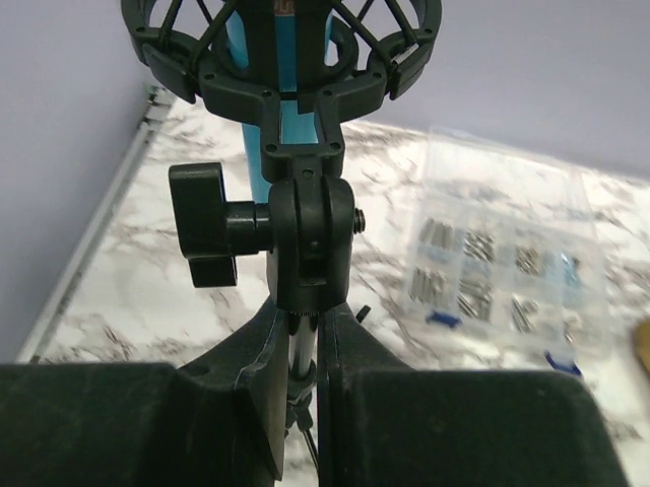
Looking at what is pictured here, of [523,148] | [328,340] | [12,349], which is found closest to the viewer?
[328,340]

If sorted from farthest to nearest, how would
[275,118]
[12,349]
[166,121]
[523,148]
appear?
[523,148]
[166,121]
[12,349]
[275,118]

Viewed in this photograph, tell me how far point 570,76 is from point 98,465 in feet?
1.76

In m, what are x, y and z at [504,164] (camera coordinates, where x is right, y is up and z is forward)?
(0.229, 0.109, 0.514)

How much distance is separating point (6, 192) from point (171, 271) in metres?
0.15

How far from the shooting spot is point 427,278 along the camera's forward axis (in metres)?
0.41

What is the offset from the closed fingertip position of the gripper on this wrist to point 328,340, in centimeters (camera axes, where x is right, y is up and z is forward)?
(0.7, -0.3, -5.6)

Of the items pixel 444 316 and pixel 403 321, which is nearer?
pixel 444 316

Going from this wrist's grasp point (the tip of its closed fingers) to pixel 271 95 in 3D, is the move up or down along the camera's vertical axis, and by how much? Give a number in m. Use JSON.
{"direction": "up", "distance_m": 0.070}

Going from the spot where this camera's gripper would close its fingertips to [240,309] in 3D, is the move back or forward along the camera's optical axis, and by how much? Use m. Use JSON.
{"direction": "forward", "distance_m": 0.234}

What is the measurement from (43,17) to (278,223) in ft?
1.25

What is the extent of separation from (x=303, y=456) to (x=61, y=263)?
0.982 ft

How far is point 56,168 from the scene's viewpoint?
0.38 metres

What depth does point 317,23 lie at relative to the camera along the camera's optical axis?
0.13 m

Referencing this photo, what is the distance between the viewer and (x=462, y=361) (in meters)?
0.38

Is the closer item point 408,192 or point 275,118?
point 275,118

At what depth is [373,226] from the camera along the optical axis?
1.465ft

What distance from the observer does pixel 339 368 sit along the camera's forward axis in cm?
7.5

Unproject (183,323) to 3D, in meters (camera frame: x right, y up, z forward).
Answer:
(-0.135, -0.070, 0.371)

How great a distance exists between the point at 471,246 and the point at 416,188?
0.10m

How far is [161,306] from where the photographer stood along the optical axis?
37.6 centimetres

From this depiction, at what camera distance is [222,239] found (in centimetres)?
10.9

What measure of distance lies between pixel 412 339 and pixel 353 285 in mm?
79

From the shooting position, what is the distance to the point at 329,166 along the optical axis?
0.12 metres

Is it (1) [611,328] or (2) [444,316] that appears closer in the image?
(2) [444,316]

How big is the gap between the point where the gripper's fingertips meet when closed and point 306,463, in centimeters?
23.9

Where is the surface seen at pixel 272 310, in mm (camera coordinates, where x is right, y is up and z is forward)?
(-16, -18, 116)
